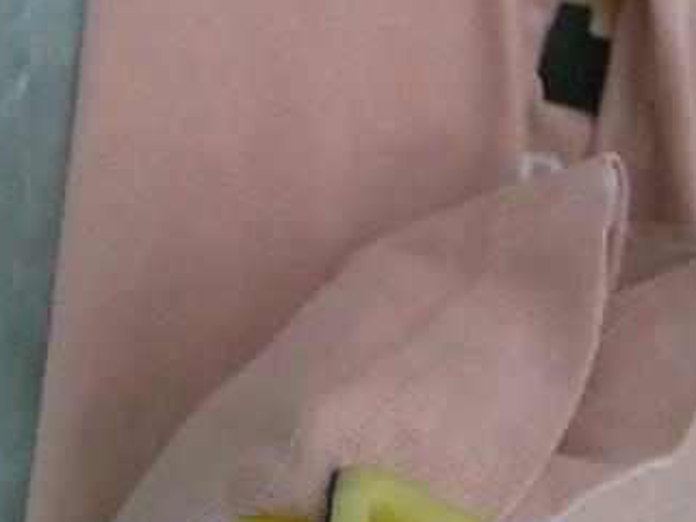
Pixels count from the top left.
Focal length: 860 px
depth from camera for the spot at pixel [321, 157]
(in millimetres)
199 millimetres

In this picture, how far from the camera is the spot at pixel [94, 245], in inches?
7 inches

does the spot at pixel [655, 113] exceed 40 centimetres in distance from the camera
no

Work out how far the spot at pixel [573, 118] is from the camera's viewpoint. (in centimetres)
23 centimetres

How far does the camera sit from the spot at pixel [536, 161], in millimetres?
223 millimetres

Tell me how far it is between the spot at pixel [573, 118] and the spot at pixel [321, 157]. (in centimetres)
7 centimetres

